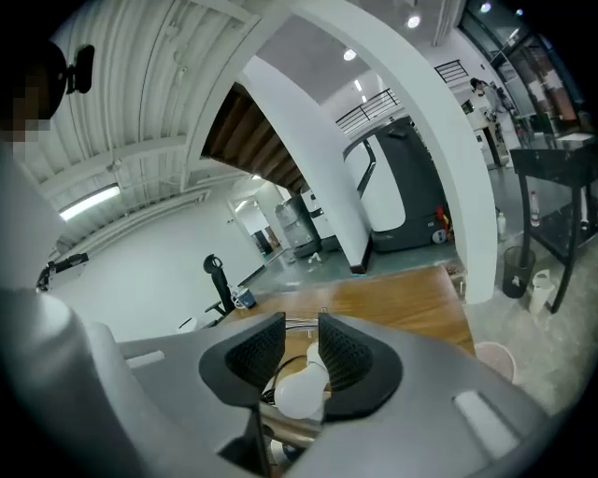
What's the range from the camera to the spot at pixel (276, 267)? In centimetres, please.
It's roughly 276.9cm from the lens.
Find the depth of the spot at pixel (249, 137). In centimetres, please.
Approximately 175.4cm.
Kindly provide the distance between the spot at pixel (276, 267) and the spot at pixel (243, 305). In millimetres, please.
Straight line: 2131mm.
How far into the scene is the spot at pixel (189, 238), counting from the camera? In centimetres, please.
233.1cm, roughly.
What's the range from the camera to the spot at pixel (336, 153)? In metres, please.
I'd estimate 1.630m.
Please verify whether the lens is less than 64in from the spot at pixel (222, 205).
no
